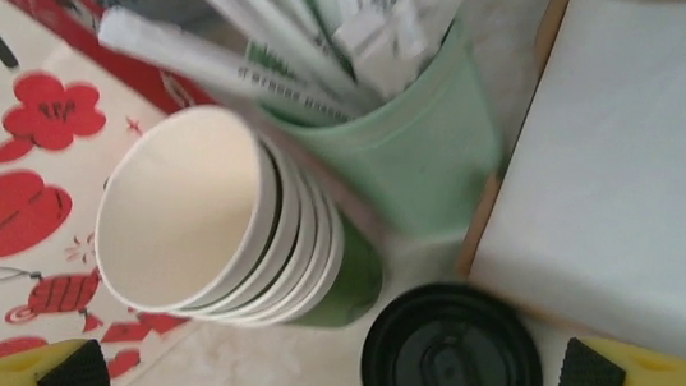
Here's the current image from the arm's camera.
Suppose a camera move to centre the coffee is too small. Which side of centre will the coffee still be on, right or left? right
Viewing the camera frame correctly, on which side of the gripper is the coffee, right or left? right
